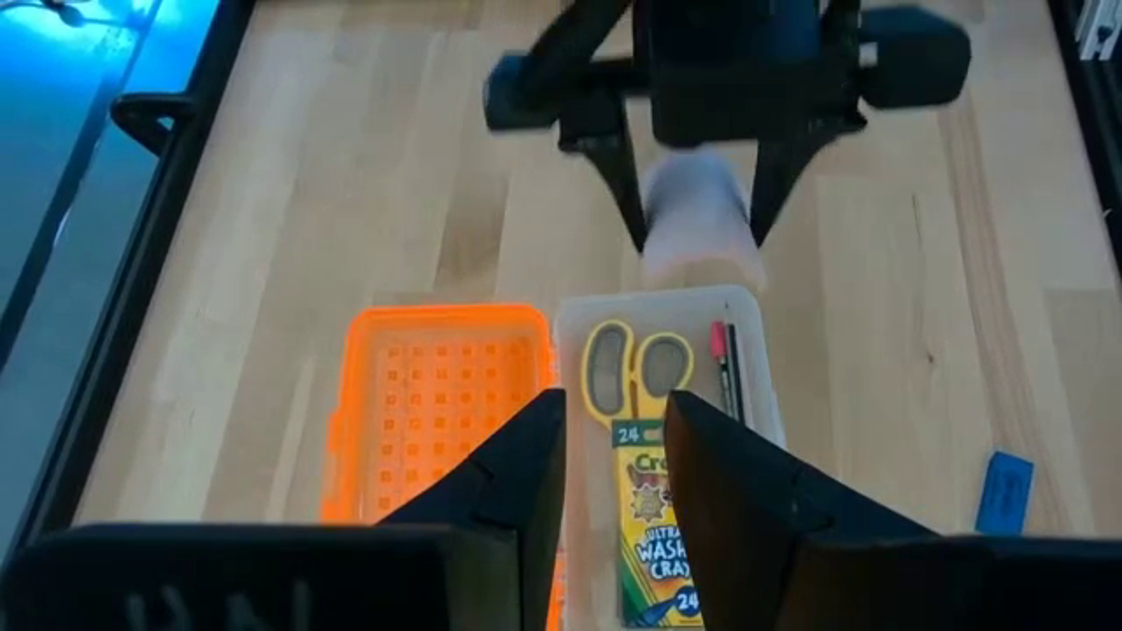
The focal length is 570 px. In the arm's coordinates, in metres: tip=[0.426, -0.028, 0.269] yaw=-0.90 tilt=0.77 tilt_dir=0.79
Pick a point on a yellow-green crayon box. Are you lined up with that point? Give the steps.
Yellow-green crayon box: pixel (653, 514)
Going straight down, the gripper lands at: (632, 521)
Error right in the picture ≈ 0.012 m
Error up in the picture ≈ 0.003 m
Picture right, in the arm's axes = (cos(yaw), sin(yaw)) = (cos(-0.90), sin(-0.90)) = (0.622, -0.783)
Picture up, in the arm's axes = (-sin(yaw), cos(yaw)) = (0.783, 0.622)
Move = error right × picture right + error up × picture up = 0.012 × (0.622, -0.783) + 0.003 × (0.783, 0.622) = (0.010, -0.008) m
Goal = tip + move = (0.426, -0.028) + (0.010, -0.008) = (0.436, -0.036) m
Distance to move = √(0.010² + (-0.008)²) = 0.013 m
Lined up (within 0.02 m)? 0.013 < 0.02, so yes
